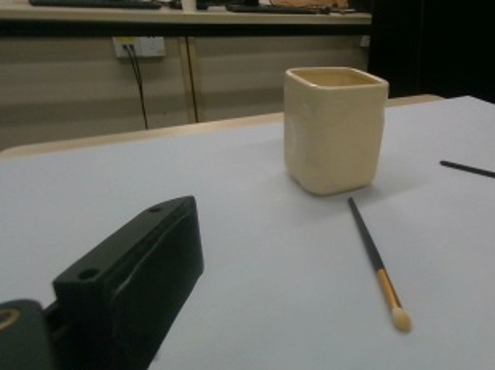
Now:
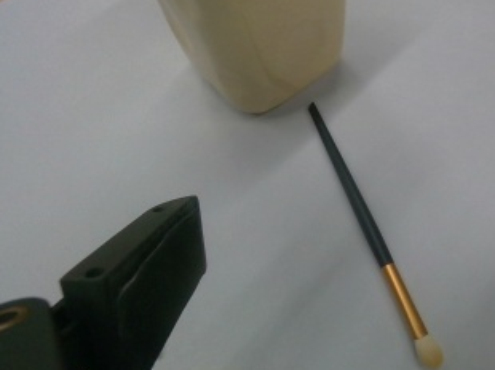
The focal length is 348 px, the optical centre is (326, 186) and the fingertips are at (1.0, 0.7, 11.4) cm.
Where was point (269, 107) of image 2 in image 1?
[324, 191]
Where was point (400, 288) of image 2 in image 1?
[387, 282]
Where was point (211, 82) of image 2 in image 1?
[295, 175]
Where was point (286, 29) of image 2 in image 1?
[346, 144]
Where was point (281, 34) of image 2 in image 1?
[343, 145]
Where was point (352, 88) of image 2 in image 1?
[376, 197]
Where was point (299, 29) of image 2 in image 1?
[353, 147]
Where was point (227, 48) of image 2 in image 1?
[316, 143]
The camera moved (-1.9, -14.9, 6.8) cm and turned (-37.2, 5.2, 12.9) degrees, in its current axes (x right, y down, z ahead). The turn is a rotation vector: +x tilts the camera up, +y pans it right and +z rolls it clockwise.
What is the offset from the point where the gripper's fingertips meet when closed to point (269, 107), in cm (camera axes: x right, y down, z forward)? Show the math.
In image 1: (324, 191)
Lens distortion: small
With the camera's turn undone = (324, 191) rotated by (37.2, -5.2, -12.9) degrees = (258, -64)
Parallax in y = -64 - 107 = -171 px
Pixels from centre = -64 - 186 = -250 px
Depth = (focal length * move down - pixels from centre * move ahead) / parallax = (348 * (-14.9) - (-250) * 6.8) / (-171) = (-5185.2 - (-1700)) / (-171) = -3485.2 / (-171) = 20.4 cm
Right of the camera = (x - centre x) * depth / focal length = (269 - 326) * 20.4 / 348 = -3.3 cm
Down from the camera = (y - centre y) * depth / focal length = (107 - 186) * 20.4 / 348 = -4.6 cm
From the fingertips = (right, down, depth) - fingertips = (-3.3, -4.6, 20.4) - (1.0, 0.7, 11.4) = (-4.3, -5.3, 9.0) cm
Is that point where the fingertips would close? no
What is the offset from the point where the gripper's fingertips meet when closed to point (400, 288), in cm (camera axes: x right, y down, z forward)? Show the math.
In image 1: (387, 282)
Lens distortion: small
With the camera's turn undone = (387, 282) rotated by (37.2, -5.2, -12.9) degrees = (350, 36)
Parallax in y = 36 - 288 = -252 px
Pixels from centre = 36 - 186 = -150 px
Depth = (focal length * move down - pixels from centre * move ahead) / parallax = (348 * (-14.9) - (-150) * 6.8) / (-252) = (-5185.2 - (-1020)) / (-252) = -4165.2 / (-252) = 16.5 cm
Right of the camera = (x - centre x) * depth / focal length = (400 - 326) * 16.5 / 348 = 3.5 cm
Down from the camera = (y - centre y) * depth / focal length = (288 - 186) * 16.5 / 348 = 4.8 cm
From the fingertips = (right, down, depth) - fingertips = (3.5, 4.8, 16.5) - (1.0, 0.7, 11.4) = (2.5, 4.1, 5.1) cm
Is that point where the fingertips would close? no
